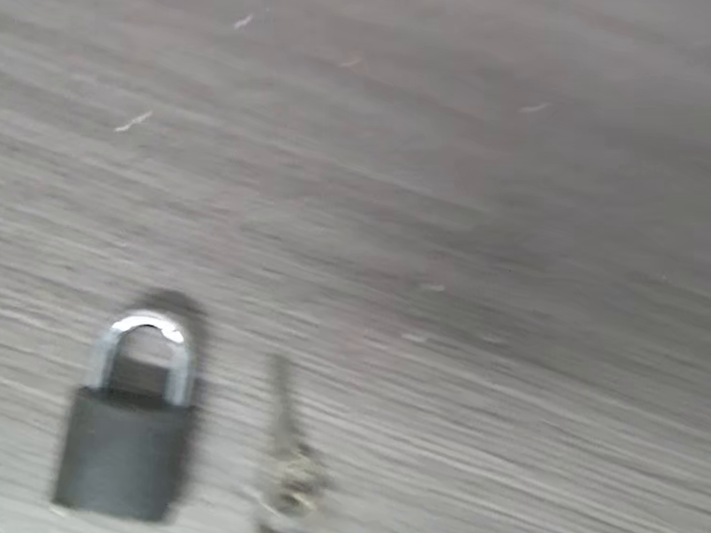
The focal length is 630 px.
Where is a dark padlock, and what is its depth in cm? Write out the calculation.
Position in the image: (120, 473)
Edges: (72, 401), (192, 425)
Size in pixels = sqrt((192 - 72)**2 + (425 - 401)**2) = 122 px
True size ~ 3.3 cm
Distance from the camera = focal length * true size / size in pixels = 630 * 3.3 / 122 = 17.0 cm
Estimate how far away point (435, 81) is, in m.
0.189
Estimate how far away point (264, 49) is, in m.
0.189
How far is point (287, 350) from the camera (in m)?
0.181
